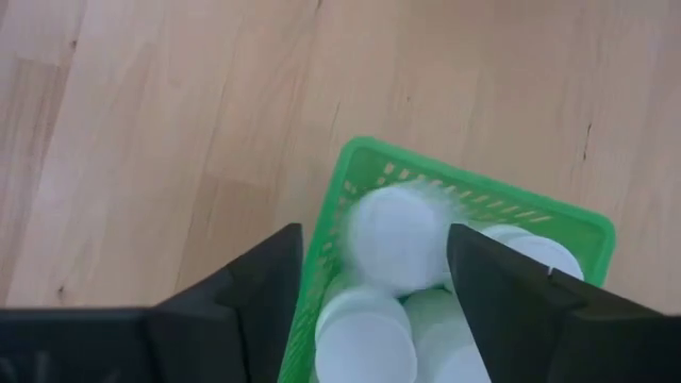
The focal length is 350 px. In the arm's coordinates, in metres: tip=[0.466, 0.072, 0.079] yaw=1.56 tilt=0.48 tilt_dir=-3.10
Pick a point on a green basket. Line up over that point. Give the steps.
Green basket: at (375, 165)
Spot straight below the gripper: (364, 241)
Error right in the picture: about 0.003 m
Error up in the picture: about 0.033 m
Picture right, in the arm's axes = (cos(yaw), sin(yaw)) = (cos(1.56), sin(1.56)) = (0.011, 1.000)
Picture up, in the arm's axes = (-sin(yaw), cos(yaw)) = (-1.000, 0.011)
Move = error right * picture right + error up * picture up = 0.003 * (0.011, 1.000) + 0.033 * (-1.000, 0.011) = (-0.033, 0.003) m
Goal = tip + move = (0.466, 0.072) + (-0.033, 0.003) = (0.433, 0.075) m
Distance to move = sqrt((-0.033)^2 + 0.003^2) = 0.033 m
Lined up before the move (within 0.02 m)? 0.033 >= 0.02, so no
